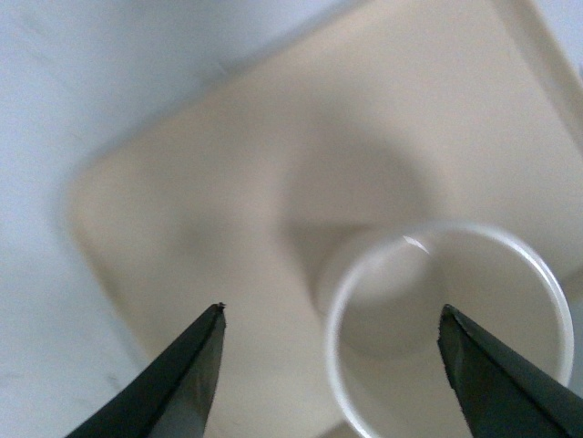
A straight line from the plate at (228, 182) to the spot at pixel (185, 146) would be 3.3 centimetres long.
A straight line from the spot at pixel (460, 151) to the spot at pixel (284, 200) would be 11.2 centimetres long.
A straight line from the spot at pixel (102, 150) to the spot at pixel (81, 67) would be 5.2 centimetres long.
